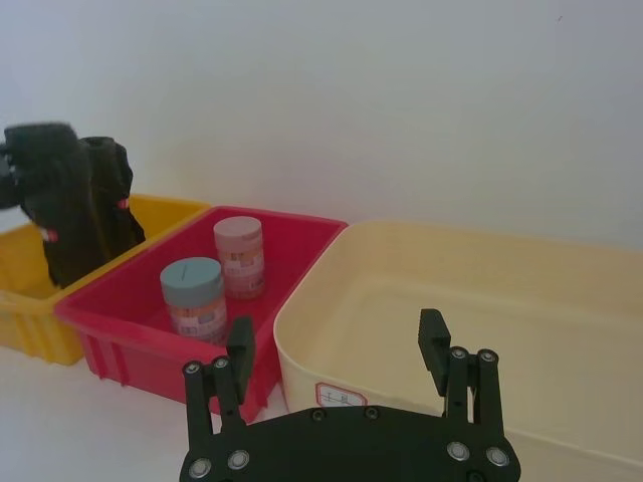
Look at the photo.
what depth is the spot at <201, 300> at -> 31.9 centimeters.
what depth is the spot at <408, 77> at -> 43.5 centimeters.
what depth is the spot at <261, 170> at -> 54.0 centimeters.
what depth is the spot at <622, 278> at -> 38.0 centimeters.
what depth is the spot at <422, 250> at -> 43.9 centimeters.
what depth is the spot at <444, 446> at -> 10.2 centimeters.
